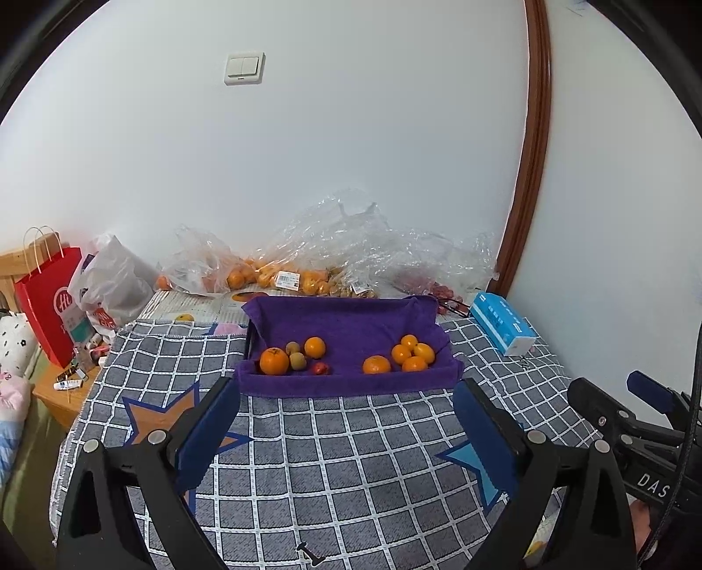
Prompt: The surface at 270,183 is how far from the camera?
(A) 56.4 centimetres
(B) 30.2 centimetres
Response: (A) 56.4 centimetres

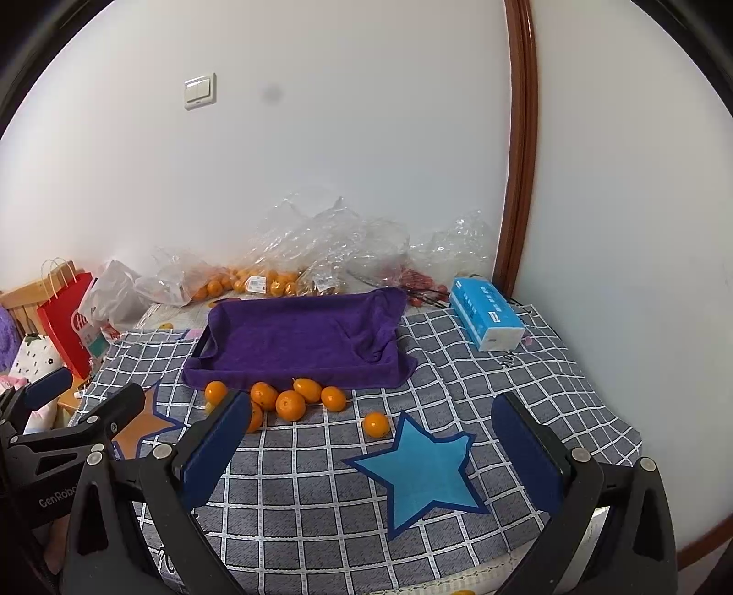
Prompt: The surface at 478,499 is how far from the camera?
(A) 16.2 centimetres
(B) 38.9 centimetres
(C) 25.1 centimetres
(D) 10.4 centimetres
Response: (C) 25.1 centimetres

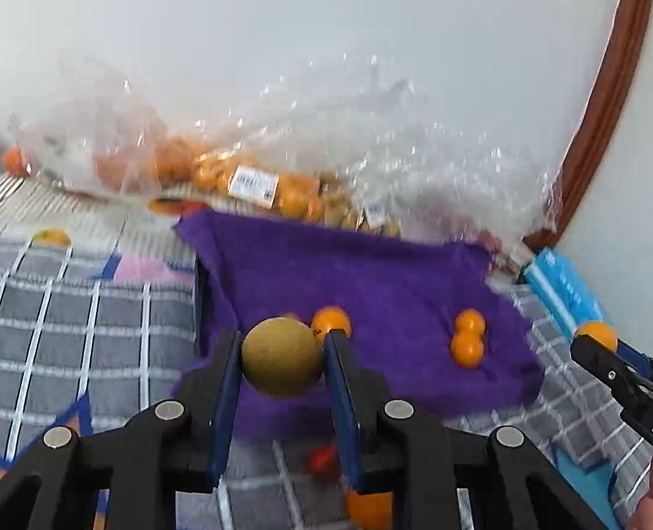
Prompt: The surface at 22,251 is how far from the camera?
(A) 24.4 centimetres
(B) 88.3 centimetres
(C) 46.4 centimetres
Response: (A) 24.4 centimetres

